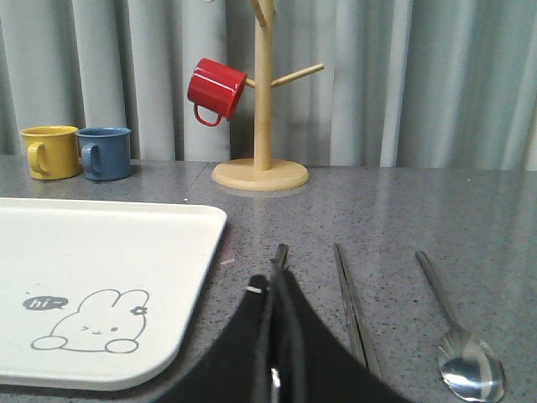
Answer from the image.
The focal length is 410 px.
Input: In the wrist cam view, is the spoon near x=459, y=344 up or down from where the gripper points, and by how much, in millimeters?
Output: 117 down
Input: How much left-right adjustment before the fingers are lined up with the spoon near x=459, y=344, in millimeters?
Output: 121 right
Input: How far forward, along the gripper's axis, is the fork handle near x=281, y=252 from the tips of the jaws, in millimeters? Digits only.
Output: 248
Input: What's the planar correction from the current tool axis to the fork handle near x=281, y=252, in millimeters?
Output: 10 right, 120 down
